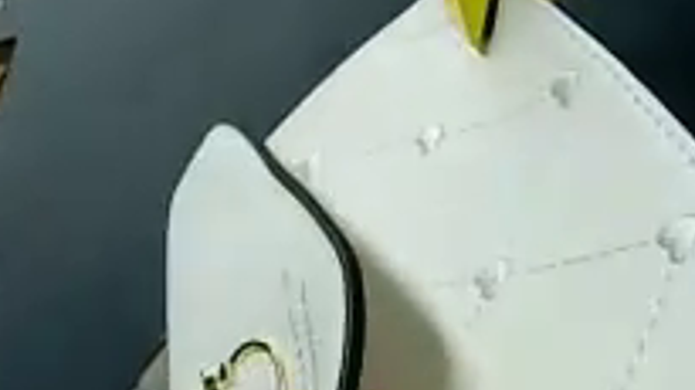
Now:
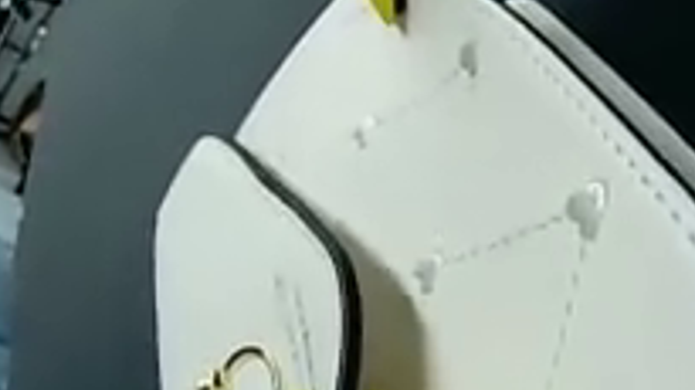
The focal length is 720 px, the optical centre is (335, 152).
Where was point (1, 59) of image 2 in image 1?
out of view
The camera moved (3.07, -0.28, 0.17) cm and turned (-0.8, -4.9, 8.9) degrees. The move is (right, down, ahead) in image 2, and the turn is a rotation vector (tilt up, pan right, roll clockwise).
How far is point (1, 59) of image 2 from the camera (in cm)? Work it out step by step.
Same point in image 1: out of view, so can't triangulate
Estimated depth ≈ 537.7 cm
